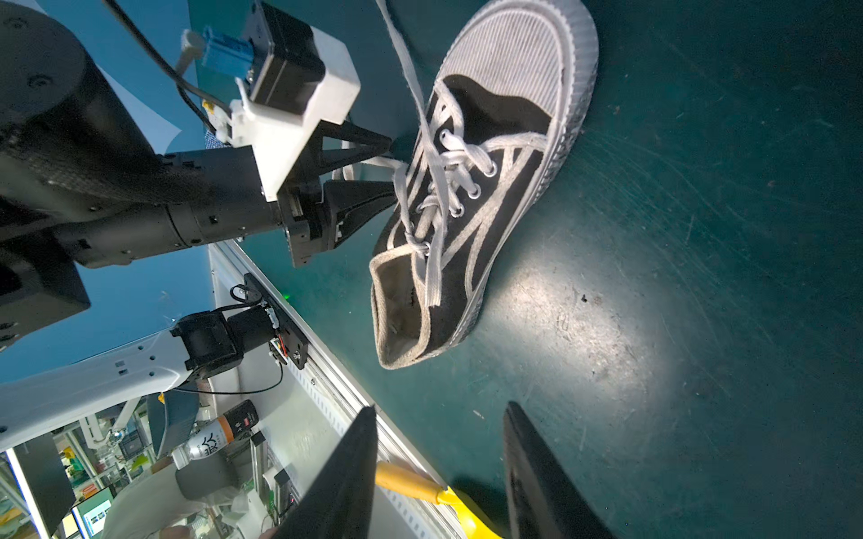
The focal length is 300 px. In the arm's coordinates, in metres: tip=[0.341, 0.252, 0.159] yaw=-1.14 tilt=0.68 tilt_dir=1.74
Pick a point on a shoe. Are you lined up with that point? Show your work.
Shoe: at (501, 118)
Where the gripper would land if lowered straight down: (566, 271)
Offset right in the image ≈ -0.035 m
Offset up in the image ≈ 0.090 m
Image right, in the arm's axes = (cos(yaw), sin(yaw)) = (cos(-1.14), sin(-1.14)) = (0.418, -0.909)
Image up, in the arm's axes = (-sin(yaw), cos(yaw)) = (0.909, 0.418)
Move = offset right · image right + offset up · image up = -0.035 · (0.418, -0.909) + 0.090 · (0.909, 0.418) = (0.067, 0.069) m
Target = tip + move = (0.341, 0.252) + (0.067, 0.069) = (0.408, 0.321) m
Distance to move = √(0.067² + 0.069²) = 0.096 m
Lined up (within 0.02 m)? 0.096 ≥ 0.02, so no
